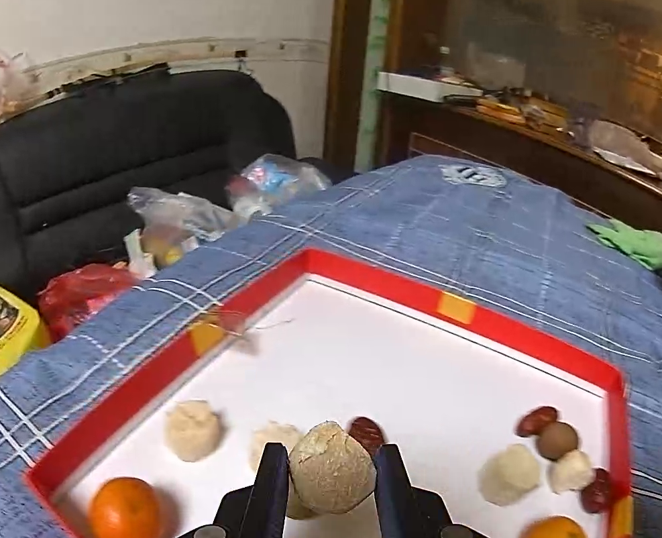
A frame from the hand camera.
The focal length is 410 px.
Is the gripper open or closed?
The gripper is partly closed, with a round, pale brown object between its fingers.

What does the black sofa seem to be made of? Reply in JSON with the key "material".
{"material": "leather or imitation leather"}

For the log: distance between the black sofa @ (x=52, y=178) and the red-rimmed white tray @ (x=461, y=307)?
97 centimetres.

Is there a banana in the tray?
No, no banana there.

